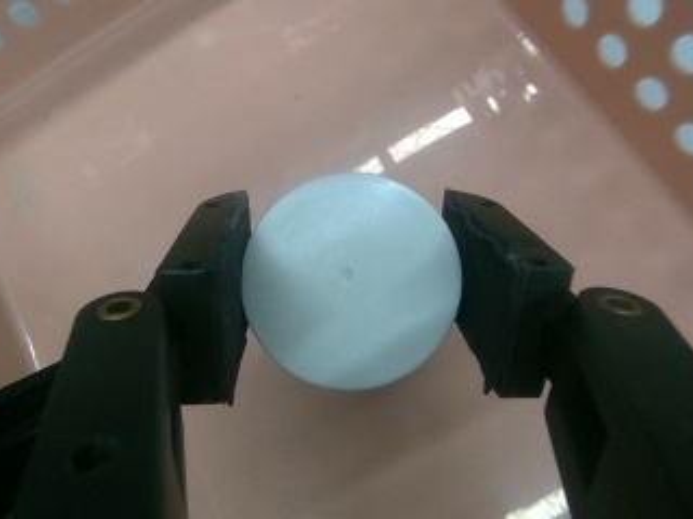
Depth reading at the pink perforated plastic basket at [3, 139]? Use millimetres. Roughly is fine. 164 mm
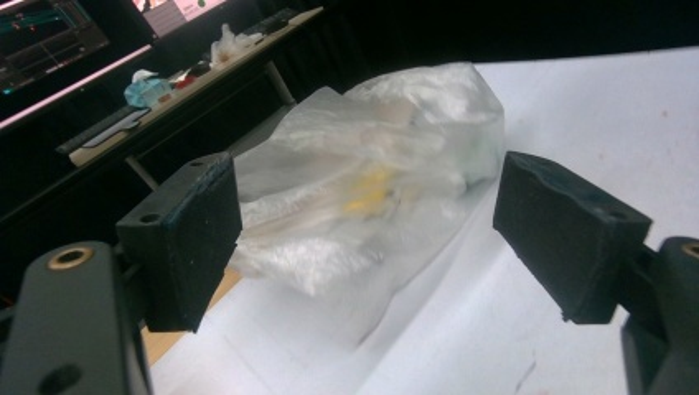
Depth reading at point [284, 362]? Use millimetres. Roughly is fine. 293 mm
